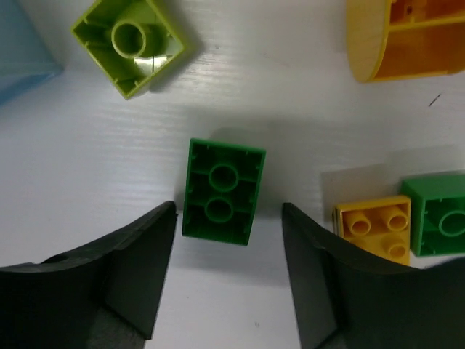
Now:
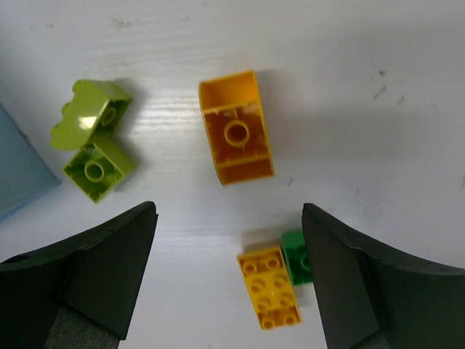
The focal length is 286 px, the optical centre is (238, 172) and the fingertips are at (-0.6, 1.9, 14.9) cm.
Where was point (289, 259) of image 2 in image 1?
[425, 218]
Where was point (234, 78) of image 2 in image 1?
out of view
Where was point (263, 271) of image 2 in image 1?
[379, 233]
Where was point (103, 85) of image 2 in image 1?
out of view
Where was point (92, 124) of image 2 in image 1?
out of view
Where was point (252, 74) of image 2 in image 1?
out of view
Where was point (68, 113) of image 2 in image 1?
out of view
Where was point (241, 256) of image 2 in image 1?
[345, 206]
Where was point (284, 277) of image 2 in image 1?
[405, 244]
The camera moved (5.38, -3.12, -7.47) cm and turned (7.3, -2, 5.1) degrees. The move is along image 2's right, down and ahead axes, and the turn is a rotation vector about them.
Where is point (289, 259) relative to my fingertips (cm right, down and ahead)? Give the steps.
Match in image 1: (425, 218)
Lens distortion: small
With the camera's turn undone = (425, 218) rotated by (-7.3, 2, -5.1) degrees = (450, 240)
Parallax in x = 450 − 289 = 161 px
Pixels from centre = 450 − 238 = 212 px
Depth = (focal length × move right − pixels from centre × move ahead) / parallax = (286 × 5.38 − 212 × (-7.47)) / 161 = (1538.68 − (-1583.64)) / 161 = 3122.32 / 161 = 19.4 cm
Right of the camera = (x − centre x) × depth / focal length = (289 − 238) × 19.4 / 286 = 3.5 cm
Down from the camera = (y − centre y) × depth / focal length = (259 − 172) × 19.4 / 286 = 5.9 cm
From the fingertips = (right, down, depth) − fingertips = (3.5, 5.9, 19.4) − (-0.6, 1.9, 14.9) = (4.1, 4.0, 4.5) cm
Between the fingers? no
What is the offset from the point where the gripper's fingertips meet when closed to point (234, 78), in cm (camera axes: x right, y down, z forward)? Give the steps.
Match in image 1: out of view, so can't triangulate
Depth by eye ≈ 15.6 cm
Right of the camera = (x − centre x) × depth / focal length = (234 − 238) × 15.6 / 286 = -0.2 cm
Down from the camera = (y − centre y) × depth / focal length = (78 − 172) × 15.6 / 286 = -5.1 cm
From the fingertips = (right, down, depth) − fingertips = (-0.2, -5.1, 15.6) − (-0.6, 1.9, 14.9) = (0.4, -7.0, 0.7) cm
Between the fingers? no
